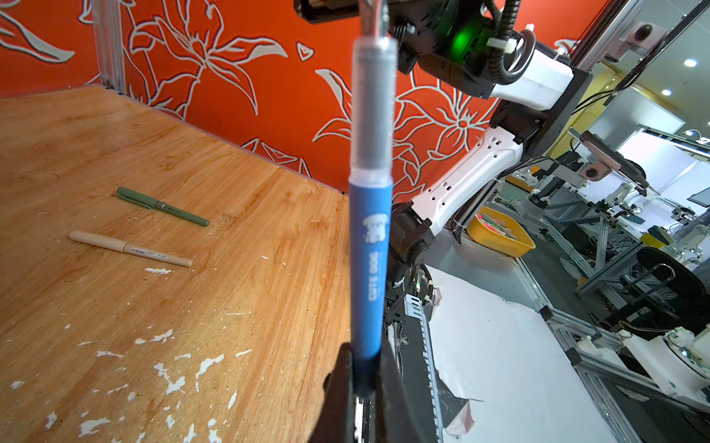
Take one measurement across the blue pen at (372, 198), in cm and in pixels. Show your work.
Real size ≈ 1.1 cm
Edge pixels: (349, 197), (391, 199)
Size in pixels = √((391 - 349)² + (199 - 197)²) = 42 px
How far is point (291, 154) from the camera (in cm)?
73.0
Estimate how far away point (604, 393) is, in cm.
52.0
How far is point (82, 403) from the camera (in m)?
0.22
